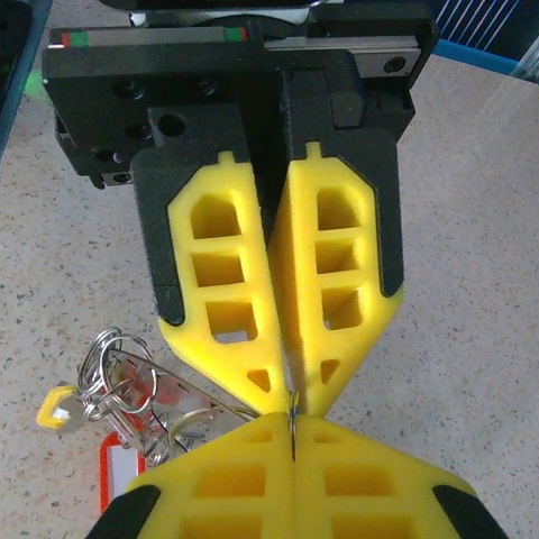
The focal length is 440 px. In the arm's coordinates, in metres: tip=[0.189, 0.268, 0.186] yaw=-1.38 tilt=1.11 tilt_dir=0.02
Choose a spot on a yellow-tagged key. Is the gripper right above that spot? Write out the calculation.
Yellow-tagged key: at (60, 414)
Going straight down, the gripper lands at: (182, 526)
Error right in the image ≈ -0.071 m
Error up in the image ≈ 0.047 m
Image right, in the arm's axes = (cos(yaw), sin(yaw)) = (cos(-1.38), sin(-1.38)) = (0.190, -0.982)
Image up, in the arm's axes = (-sin(yaw), cos(yaw)) = (0.982, 0.190)
Move = error right * image right + error up * image up = -0.071 * (0.190, -0.982) + 0.047 * (0.982, 0.190) = (0.033, 0.079) m
Target = tip + move = (0.189, 0.268) + (0.033, 0.079) = (0.222, 0.347) m
Distance to move = sqrt(0.033^2 + 0.079^2) = 0.086 m
Lined up (within 0.02 m)? 0.086 >= 0.02, so no
